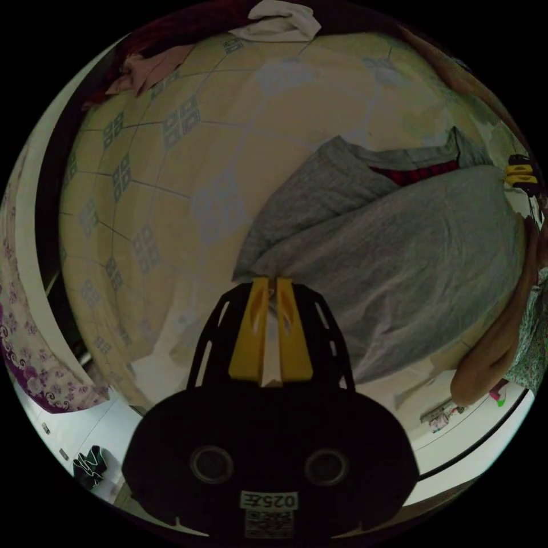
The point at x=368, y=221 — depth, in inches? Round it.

5

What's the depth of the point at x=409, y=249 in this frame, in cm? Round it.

13

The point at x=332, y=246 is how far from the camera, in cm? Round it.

14

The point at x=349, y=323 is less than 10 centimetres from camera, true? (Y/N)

N.

